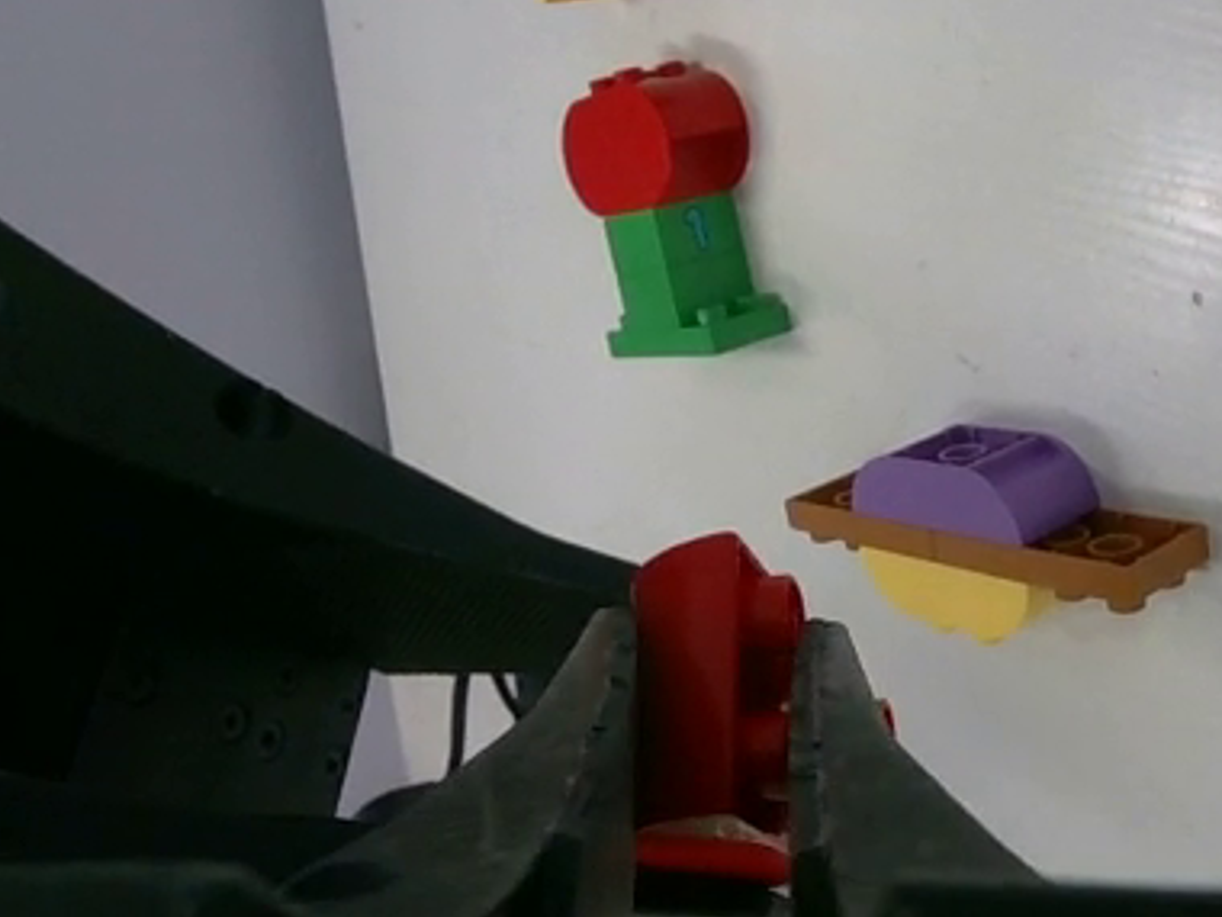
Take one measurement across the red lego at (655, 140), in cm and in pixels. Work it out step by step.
Actual span: about 4.2 cm
Endpoints: (639, 70), (671, 205)
Span in pixels = sqrt((671 - 639)^2 + (205 - 70)^2) = 139 px
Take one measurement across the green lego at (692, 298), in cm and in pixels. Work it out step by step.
Actual span: about 4.7 cm
Endpoints: (672, 207), (704, 351)
Span in pixels = sqrt((704 - 672)^2 + (351 - 207)^2) = 148 px
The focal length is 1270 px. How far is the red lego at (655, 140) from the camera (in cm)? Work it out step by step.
Depth = focal length * actual span / span in pixels = 1270 * 4.2 / 139 = 38.4 cm
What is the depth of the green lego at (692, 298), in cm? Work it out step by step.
Depth = focal length * actual span / span in pixels = 1270 * 4.7 / 148 = 40.3 cm
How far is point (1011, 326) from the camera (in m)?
0.334
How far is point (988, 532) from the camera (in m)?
0.321
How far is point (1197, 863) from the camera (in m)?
0.345
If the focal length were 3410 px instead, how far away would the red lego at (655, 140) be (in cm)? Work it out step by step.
Depth = focal length * actual span / span in pixels = 3410 * 4.2 / 139 = 103.0 cm
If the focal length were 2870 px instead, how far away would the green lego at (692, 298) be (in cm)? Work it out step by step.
Depth = focal length * actual span / span in pixels = 2870 * 4.7 / 148 = 91.1 cm
